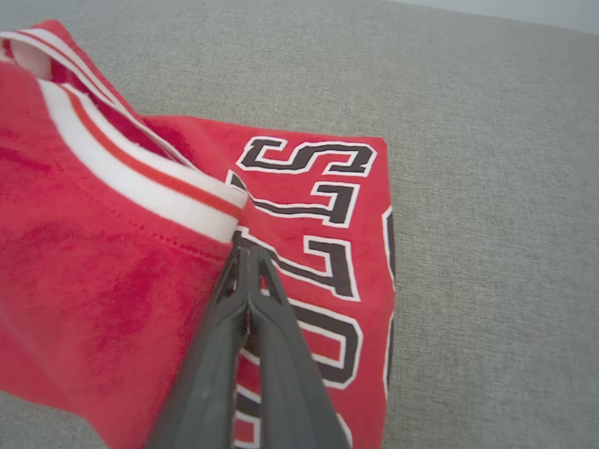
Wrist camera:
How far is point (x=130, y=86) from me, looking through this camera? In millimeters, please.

214 millimeters

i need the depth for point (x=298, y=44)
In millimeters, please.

261 millimeters

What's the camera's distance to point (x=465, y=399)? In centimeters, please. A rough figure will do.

14 centimeters

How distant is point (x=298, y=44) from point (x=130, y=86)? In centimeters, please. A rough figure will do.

13 centimeters

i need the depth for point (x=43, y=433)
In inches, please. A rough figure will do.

5 inches

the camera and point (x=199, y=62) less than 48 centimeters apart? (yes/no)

yes

